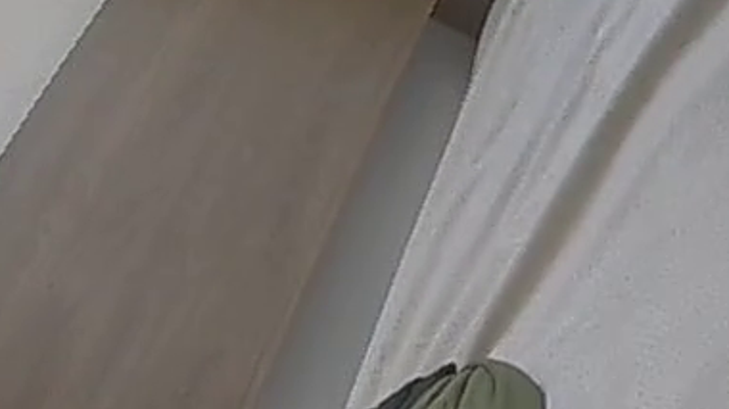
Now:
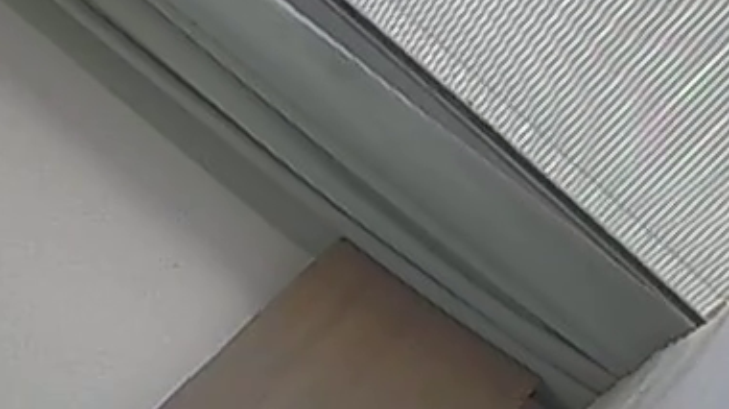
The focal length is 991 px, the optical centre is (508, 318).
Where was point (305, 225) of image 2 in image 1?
out of view
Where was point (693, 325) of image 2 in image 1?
out of view
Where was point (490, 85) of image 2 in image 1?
out of view
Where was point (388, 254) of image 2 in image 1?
out of view
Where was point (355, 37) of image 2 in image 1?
out of view
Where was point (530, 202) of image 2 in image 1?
out of view
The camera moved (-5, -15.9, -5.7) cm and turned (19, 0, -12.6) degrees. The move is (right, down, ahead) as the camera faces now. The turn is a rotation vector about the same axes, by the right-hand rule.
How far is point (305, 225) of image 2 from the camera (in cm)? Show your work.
In image 1: out of view, so can't triangulate
Depth by eye ≈ 157.3 cm
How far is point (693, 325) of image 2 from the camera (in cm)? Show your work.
In image 1: out of view, so can't triangulate
Depth by eye ≈ 142.8 cm
